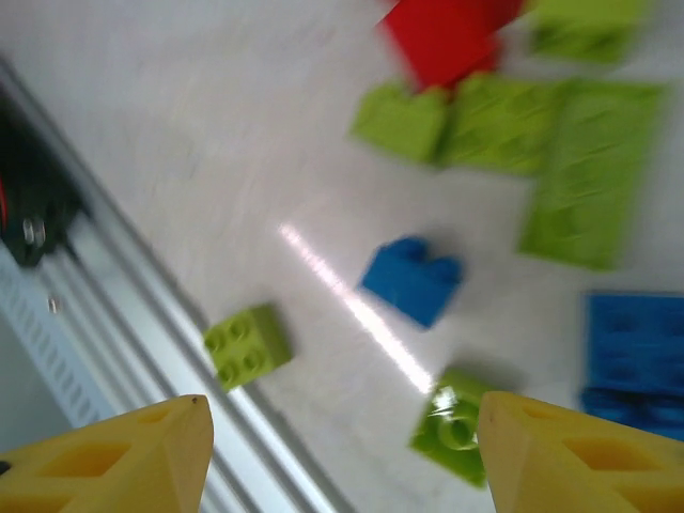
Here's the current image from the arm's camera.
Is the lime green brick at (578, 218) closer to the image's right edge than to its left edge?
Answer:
Yes.
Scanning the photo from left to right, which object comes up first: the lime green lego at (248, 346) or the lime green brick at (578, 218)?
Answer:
The lime green lego.
